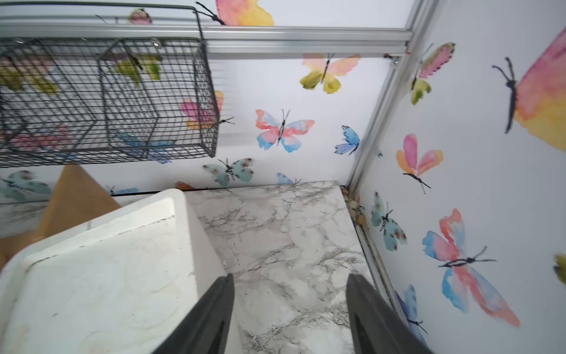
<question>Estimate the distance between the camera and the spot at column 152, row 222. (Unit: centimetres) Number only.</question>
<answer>25.7</answer>
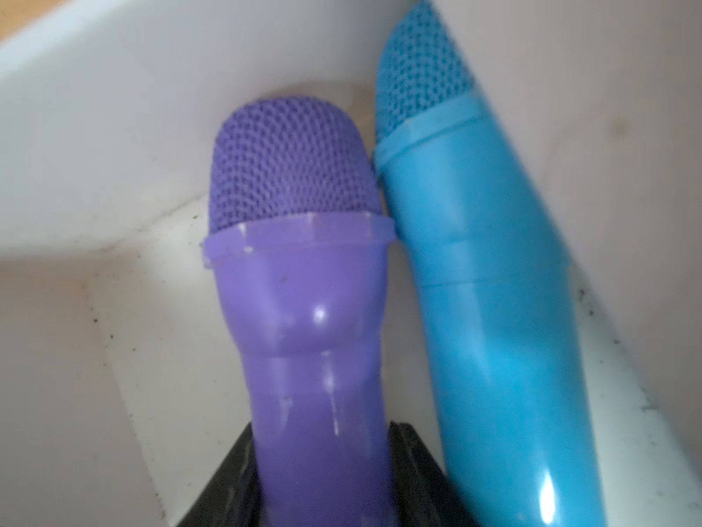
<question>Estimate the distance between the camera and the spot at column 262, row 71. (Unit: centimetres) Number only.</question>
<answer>6.5</answer>
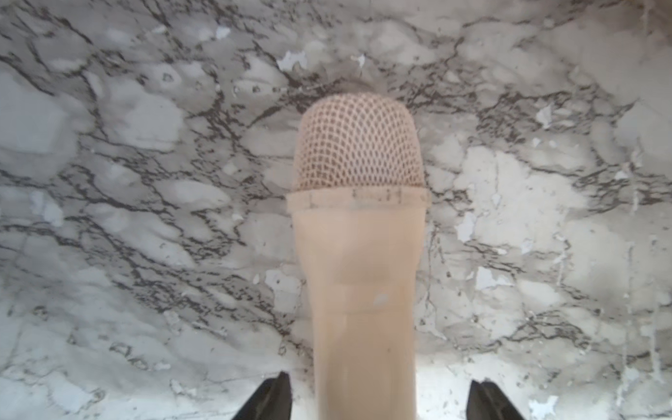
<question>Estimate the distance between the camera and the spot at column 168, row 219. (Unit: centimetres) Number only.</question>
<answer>13.4</answer>
